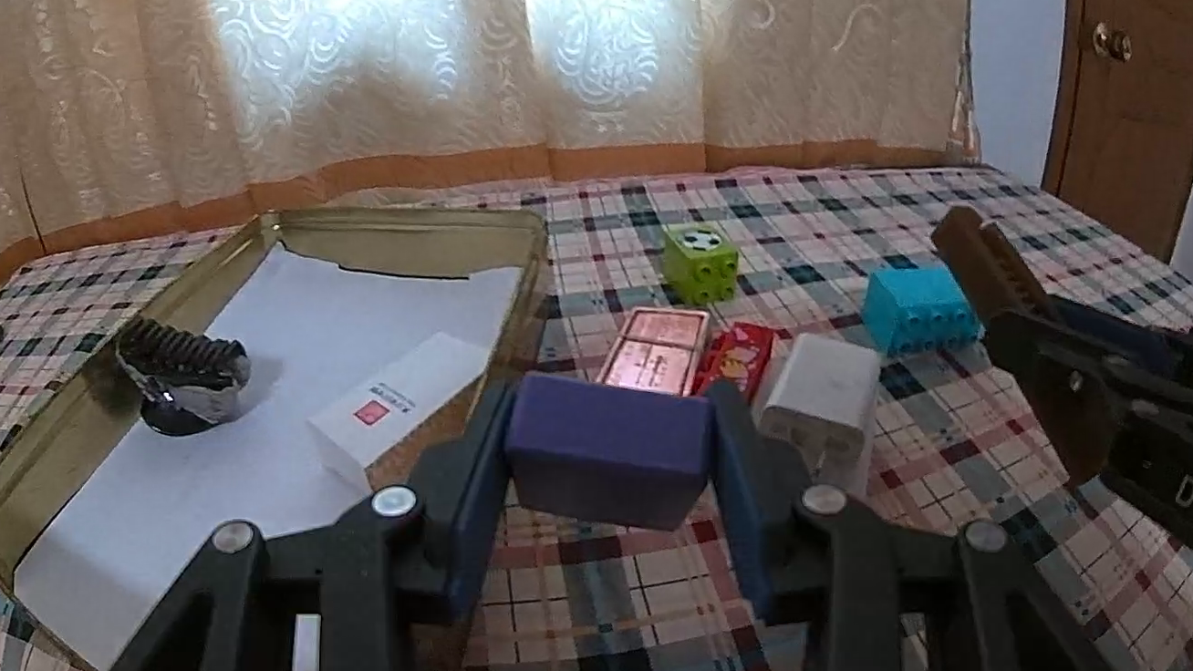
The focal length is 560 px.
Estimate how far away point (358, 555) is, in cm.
6.3
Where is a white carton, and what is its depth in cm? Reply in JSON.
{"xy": [368, 418], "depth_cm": 18.8}
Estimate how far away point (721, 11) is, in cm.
45.0
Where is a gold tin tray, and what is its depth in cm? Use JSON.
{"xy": [333, 233], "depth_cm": 32.7}
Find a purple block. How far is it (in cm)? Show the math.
Location: (591, 451)
Opposite edges: (507, 437), (707, 469)
Size in the image = sqrt((707 - 507)**2 + (469 - 437)**2) = 203 px
Real size ~ 3.7 cm
Distance from the camera = focal length * real size / size in the image = 560 * 3.7 / 203 = 10.2 cm
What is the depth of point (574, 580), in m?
0.163
